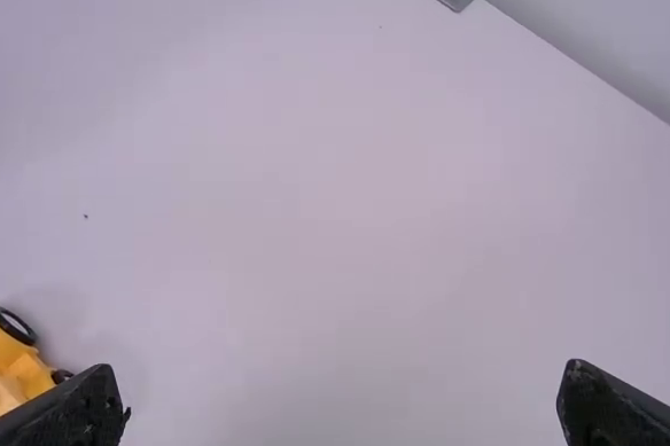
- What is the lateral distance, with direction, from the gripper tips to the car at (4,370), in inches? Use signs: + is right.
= -6.4
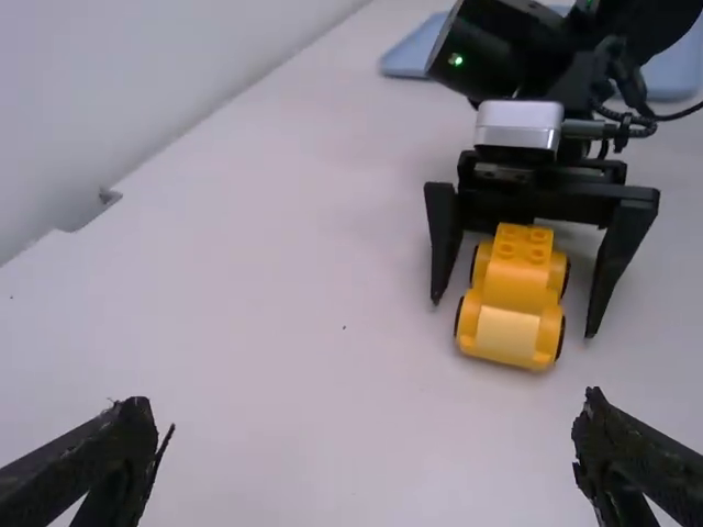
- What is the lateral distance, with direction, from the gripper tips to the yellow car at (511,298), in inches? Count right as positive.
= 3.3
